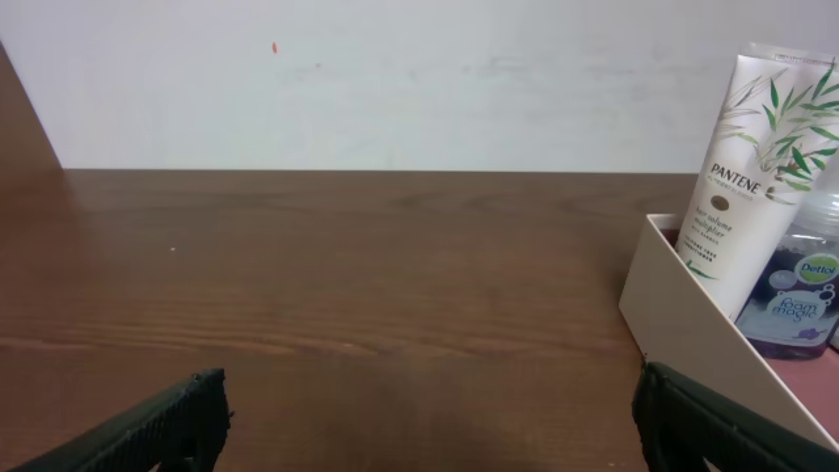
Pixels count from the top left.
the tube at (754, 157) lateral offset from the gripper axis:
Right by 7 in
fingertip-to-bottle at (797, 295) lateral offset:
Right by 10 in
fingertip plane to the bottle at (797, 295):
7 in
forward gap from the fingertips along the approach axis to the tube at (754, 157):
6 in
